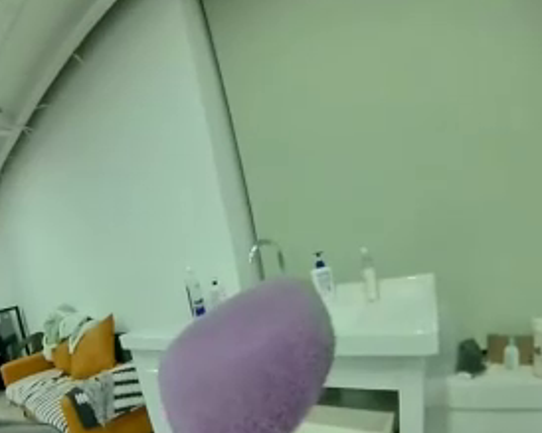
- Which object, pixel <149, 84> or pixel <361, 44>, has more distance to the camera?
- pixel <149, 84>
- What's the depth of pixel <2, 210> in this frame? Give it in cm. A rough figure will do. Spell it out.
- two hundred ninety-two centimetres
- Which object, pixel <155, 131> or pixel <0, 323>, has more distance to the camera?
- pixel <0, 323>
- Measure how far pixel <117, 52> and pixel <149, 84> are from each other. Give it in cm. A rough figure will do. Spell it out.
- forty-four centimetres
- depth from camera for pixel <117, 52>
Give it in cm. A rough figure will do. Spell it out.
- one hundred sixty-eight centimetres
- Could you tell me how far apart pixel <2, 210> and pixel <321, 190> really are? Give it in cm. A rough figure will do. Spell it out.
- three hundred eighty-four centimetres
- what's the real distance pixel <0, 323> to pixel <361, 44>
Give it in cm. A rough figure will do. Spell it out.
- four hundred thirty centimetres
